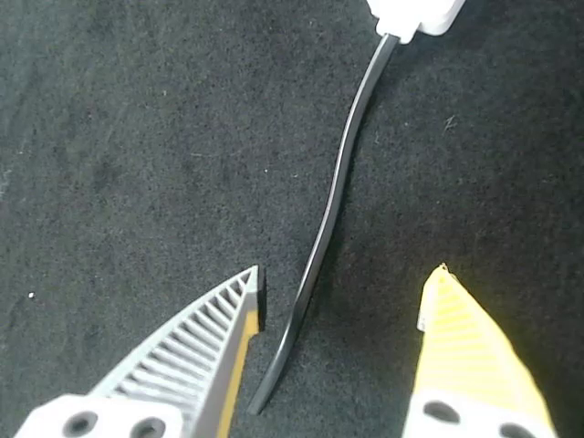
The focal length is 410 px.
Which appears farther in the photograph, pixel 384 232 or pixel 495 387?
pixel 384 232

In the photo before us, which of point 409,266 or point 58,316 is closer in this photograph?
point 409,266

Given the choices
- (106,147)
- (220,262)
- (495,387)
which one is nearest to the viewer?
(495,387)

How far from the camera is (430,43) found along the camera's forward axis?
14.2 cm

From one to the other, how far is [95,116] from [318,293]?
0.403 feet

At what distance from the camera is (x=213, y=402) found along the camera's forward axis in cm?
8.4

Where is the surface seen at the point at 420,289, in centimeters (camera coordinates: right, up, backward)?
(4.4, -2.4, -13.4)

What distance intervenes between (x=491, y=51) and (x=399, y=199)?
0.184ft

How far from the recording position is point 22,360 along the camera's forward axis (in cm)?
17.9

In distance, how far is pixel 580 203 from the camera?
12.3 centimetres

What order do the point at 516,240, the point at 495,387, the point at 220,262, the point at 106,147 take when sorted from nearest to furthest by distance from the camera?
1. the point at 495,387
2. the point at 516,240
3. the point at 220,262
4. the point at 106,147

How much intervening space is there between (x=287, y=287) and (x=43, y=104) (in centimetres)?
14.2

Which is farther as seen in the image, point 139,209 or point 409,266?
point 139,209

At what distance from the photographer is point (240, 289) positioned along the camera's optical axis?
11.5 cm

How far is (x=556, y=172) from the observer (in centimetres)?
12.6

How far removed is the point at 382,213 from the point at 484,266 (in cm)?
3.5

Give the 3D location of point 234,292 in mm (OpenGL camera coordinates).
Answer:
(-13, -21, -112)

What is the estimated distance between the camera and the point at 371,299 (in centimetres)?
13.8

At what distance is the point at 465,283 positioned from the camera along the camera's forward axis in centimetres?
13.0

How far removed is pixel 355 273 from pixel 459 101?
0.217 feet

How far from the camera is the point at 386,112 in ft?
0.471

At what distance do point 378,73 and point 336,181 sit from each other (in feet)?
0.129

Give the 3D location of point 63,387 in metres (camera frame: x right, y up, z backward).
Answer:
(-0.090, -0.071, -0.171)
